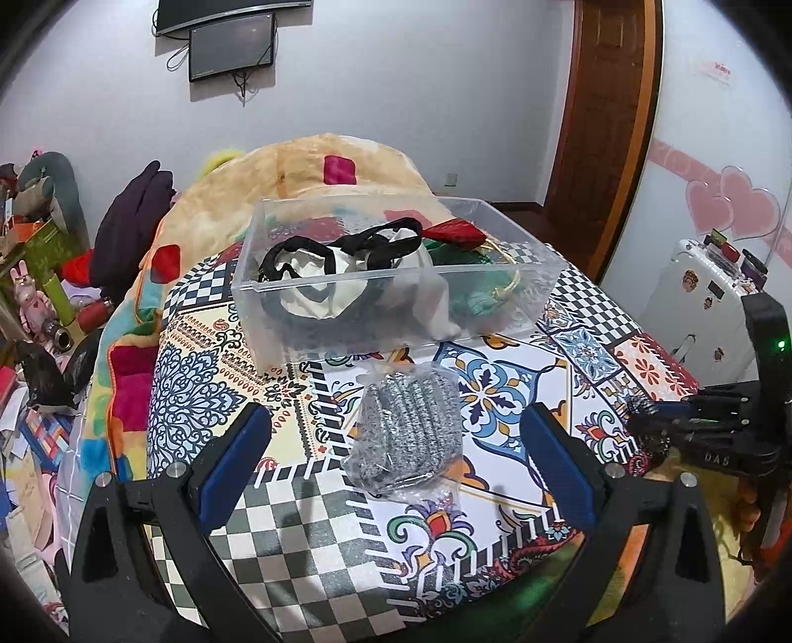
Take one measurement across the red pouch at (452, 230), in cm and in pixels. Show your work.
Actual span ≈ 4.2 cm
Endpoints: (434, 225), (485, 241)
Apparent span = sqrt((485 - 434)^2 + (241 - 225)^2) = 53 px
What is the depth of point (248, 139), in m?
1.149
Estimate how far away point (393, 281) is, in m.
0.186
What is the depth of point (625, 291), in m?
1.074
